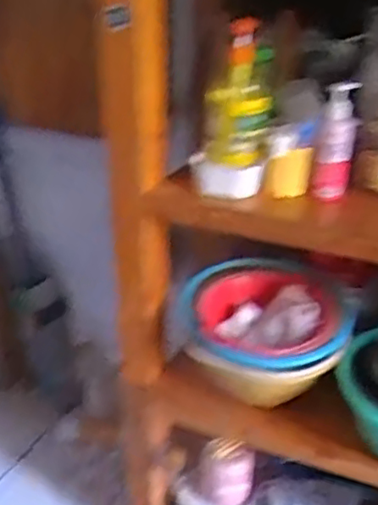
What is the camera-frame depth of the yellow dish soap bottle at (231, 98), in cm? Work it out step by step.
Edge pixels: (247, 17), (223, 199)
Real span across the line of sight ≈ 27.7 cm
Apparent span = √((247 - 223)² + (199 - 17)²) = 184 px
Focal length ≈ 640 px
Distance = focal length · real span / apparent span = 640 · 27.7 / 184 = 96.3 cm
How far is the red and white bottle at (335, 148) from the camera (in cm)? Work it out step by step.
Edge pixels: (345, 81), (326, 201)
Real span across the line of sight ≈ 17.9 cm
Apparent span = √((345 - 326)² + (201 - 81)²) = 121 px
Distance = focal length · real span / apparent span = 640 · 17.9 / 121 = 94.7 cm
